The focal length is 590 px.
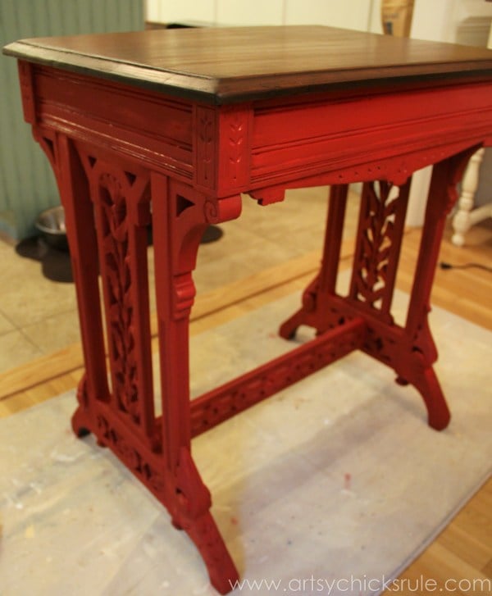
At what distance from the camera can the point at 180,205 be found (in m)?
0.88

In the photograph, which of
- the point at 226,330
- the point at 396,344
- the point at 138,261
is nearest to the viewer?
the point at 138,261

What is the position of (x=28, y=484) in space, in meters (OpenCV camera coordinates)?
(-0.48, 0.41, 1.30)

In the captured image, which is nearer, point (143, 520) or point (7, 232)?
point (143, 520)

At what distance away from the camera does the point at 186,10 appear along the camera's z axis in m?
3.73

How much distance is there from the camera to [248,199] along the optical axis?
123 inches

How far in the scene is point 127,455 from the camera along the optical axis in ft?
4.20

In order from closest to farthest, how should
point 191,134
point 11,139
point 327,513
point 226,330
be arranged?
point 191,134, point 327,513, point 226,330, point 11,139

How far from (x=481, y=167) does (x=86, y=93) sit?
2.35 m

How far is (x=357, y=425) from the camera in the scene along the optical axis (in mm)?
1522

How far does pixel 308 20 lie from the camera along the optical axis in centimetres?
307

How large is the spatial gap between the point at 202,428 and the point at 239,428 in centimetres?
20

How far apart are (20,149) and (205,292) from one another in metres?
0.92

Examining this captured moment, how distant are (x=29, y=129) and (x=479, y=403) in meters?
1.85

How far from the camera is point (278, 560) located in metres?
1.16

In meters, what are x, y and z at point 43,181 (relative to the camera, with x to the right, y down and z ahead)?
(-0.82, -0.47, 2.39)

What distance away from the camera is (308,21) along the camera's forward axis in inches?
121

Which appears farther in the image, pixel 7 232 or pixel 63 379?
pixel 7 232

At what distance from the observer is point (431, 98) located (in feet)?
3.34

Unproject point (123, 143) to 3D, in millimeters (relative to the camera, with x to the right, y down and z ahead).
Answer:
(-185, -233, 896)

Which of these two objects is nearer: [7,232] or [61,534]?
[61,534]

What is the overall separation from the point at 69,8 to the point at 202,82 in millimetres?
1795

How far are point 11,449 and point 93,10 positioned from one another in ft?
5.55
